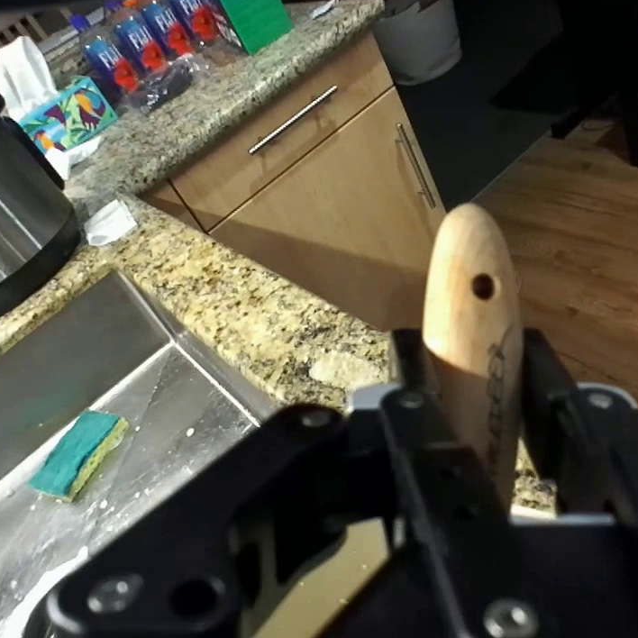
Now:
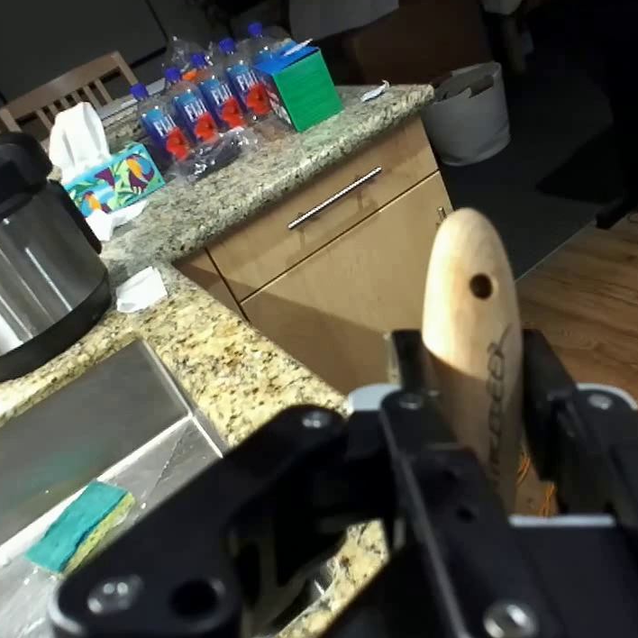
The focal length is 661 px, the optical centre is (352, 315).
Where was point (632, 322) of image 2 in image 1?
[589, 227]
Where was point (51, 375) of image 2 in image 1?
[31, 311]
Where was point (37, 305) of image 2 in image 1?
[6, 244]
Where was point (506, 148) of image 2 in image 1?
[459, 63]
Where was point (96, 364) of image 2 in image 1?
[75, 298]
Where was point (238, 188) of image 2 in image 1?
[194, 116]
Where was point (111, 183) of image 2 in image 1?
[62, 120]
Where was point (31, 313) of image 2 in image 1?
[1, 253]
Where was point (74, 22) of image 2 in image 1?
out of view
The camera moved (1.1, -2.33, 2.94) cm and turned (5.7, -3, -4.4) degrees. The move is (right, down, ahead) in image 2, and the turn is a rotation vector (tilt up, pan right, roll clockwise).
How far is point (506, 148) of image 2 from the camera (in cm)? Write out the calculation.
In image 1: (459, 63)
Lens distortion: small
With the camera's turn undone = (459, 63) rotated by (-5.7, 3, 4.4) degrees = (507, 143)
Shift in y = 143 − 148 = -5 px, too small to triangulate
Estimated depth ≈ 291.2 cm
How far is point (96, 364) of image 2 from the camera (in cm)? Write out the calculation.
In image 1: (75, 298)
Lens distortion: small
With the camera's turn undone = (75, 298) rotated by (-5.7, 3, 4.4) degrees = (114, 344)
Shift in y = 344 − 364 = -20 px
Pixels from centre = 344 − 315 = 29 px
Depth = (focal length × move down − pixels from centre × move ahead) / shift = (661 × (-2.33) − 29 × 2.94) / (-20) = (-1540.13 − 85.26) / (-20) = -1625.39 / (-20) = 81.3 cm
